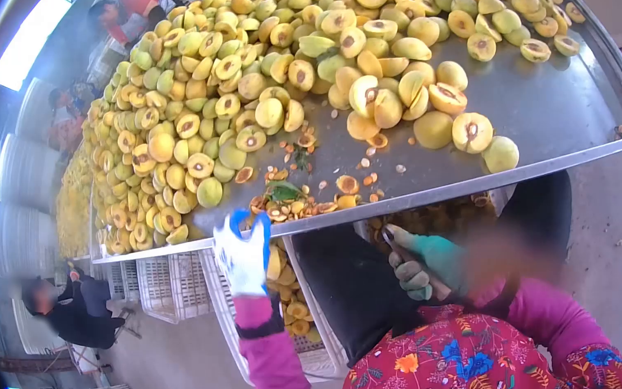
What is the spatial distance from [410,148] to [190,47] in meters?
0.596

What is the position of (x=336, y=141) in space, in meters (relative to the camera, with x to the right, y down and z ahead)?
(0.049, -0.104, 0.491)

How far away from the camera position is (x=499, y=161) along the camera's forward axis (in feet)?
1.031

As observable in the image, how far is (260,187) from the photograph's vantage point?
21.92 inches

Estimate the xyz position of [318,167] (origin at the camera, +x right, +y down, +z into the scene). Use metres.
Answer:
(0.015, -0.054, 0.499)

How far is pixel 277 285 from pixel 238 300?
51.6cm

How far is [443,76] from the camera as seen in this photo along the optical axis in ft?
1.283

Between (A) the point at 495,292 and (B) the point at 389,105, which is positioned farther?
(B) the point at 389,105

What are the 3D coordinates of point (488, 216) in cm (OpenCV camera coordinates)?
(42.2, 5.3, 49.2)

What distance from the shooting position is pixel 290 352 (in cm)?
32.1

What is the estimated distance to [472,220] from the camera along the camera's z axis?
51.2 centimetres

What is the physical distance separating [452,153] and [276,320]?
0.400 m

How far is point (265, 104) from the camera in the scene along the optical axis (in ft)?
1.640

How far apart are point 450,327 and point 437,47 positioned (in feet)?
1.823

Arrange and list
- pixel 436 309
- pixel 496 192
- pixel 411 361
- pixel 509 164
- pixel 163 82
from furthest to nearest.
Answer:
pixel 163 82, pixel 496 192, pixel 436 309, pixel 509 164, pixel 411 361

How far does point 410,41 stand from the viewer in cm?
39.6

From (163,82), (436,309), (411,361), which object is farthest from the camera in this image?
(163,82)

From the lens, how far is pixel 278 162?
0.545m

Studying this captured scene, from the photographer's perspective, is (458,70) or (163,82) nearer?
(458,70)

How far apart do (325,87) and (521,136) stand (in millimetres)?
406

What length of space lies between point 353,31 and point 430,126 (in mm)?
236

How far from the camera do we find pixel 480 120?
0.338 metres

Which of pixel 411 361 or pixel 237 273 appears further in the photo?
pixel 237 273
